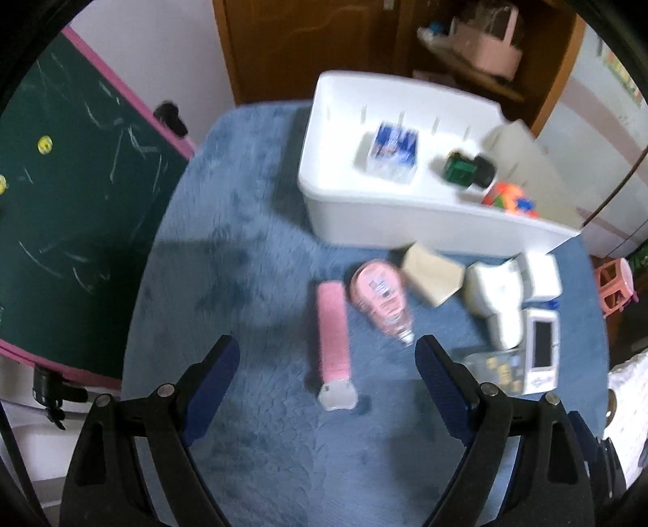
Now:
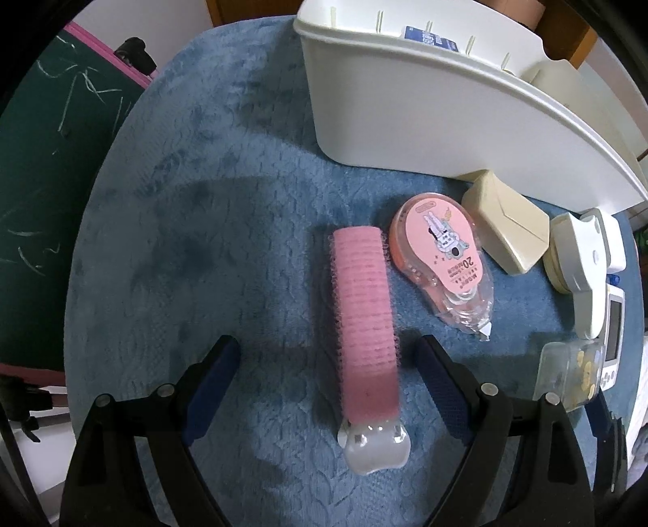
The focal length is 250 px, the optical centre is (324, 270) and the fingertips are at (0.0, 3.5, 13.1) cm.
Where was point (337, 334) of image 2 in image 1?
[319, 339]
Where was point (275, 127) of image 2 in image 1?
[288, 216]
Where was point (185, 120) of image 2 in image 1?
[227, 202]
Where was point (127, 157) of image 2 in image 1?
[185, 221]
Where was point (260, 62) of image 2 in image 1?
[276, 156]
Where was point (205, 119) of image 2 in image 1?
[241, 204]
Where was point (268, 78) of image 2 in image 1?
[282, 174]
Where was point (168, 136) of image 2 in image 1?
[216, 213]
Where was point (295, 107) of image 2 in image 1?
[300, 201]
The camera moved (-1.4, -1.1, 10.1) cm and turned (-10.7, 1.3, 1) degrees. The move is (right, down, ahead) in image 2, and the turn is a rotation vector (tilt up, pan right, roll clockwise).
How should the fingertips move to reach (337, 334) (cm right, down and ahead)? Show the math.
Same point in image 1: (319, 339)
Lens distortion: small
Corrected for the turn = (319, 339) rotated by (10.7, -1.3, -1) degrees = (314, 291)
Disparity in y = 291 − 334 = -43 px
Pixels from centre = 291 − 270 = 21 px
Depth = (focal length × move down − pixels from centre × move ahead) / disparity = (250 × (-1.1) − 21 × 10.1) / (-43) = (-275 − 212.1) / (-43) = -487.1 / (-43) = 11.3 cm
Right of the camera = (x − centre x) × depth / focal length = (337 − 324) × 11.3 / 250 = 0.6 cm
Down from the camera = (y − centre y) × depth / focal length = (334 − 270) × 11.3 / 250 = 2.9 cm
Offset = (right, down, depth) − fingertips = (0.6, 2.9, 11.3) − (0.0, 3.5, 13.1) = (0.6, -0.6, -1.8) cm
If I closed now, would that point be between the fingertips? yes
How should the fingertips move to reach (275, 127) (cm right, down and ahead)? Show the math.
Same point in image 1: (288, 216)
Lens distortion: too large to triangulate
Estimated depth ≈ 14.0 cm
Right of the camera ≈ -3.2 cm
Down from the camera ≈ -9.2 cm
Offset = (right, down, depth) − fingertips = (-3.2, -9.2, 14.0) − (0.0, 3.5, 13.1) = (-3.2, -12.7, 0.9) cm
If I closed now, would that point be between the fingertips? no
